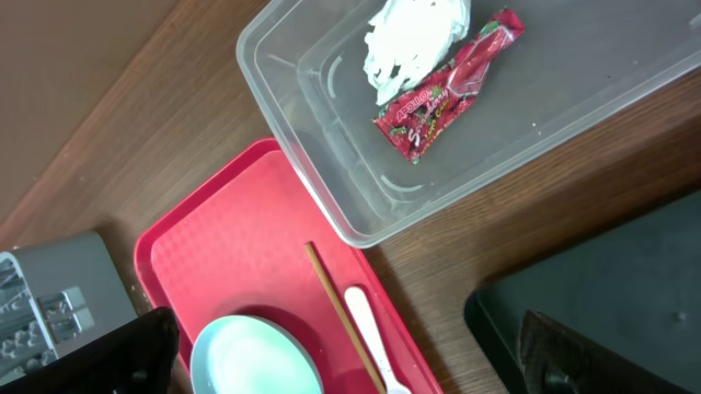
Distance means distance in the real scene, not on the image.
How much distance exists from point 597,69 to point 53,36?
1.699 ft

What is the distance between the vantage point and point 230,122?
1.311 ft

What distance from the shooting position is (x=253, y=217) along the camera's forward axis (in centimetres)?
39.9

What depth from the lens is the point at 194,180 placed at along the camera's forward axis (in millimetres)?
431

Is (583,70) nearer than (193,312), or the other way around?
(583,70)

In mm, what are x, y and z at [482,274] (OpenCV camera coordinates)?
(121, 70, 318)

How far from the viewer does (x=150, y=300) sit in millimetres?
461

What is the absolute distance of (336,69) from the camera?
338 millimetres

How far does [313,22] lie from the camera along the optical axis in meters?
0.30

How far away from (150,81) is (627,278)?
0.53m

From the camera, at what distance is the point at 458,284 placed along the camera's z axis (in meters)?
0.33

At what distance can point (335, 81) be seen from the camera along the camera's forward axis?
0.34 meters

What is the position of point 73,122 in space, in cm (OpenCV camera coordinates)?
(-38.0, -10.3, 49.0)

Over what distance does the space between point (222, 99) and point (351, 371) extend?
1.082 ft

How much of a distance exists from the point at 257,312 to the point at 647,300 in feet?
1.21

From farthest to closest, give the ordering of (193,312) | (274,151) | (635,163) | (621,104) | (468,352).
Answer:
(193,312) > (274,151) > (468,352) > (635,163) > (621,104)

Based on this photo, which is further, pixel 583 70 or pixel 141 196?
pixel 141 196
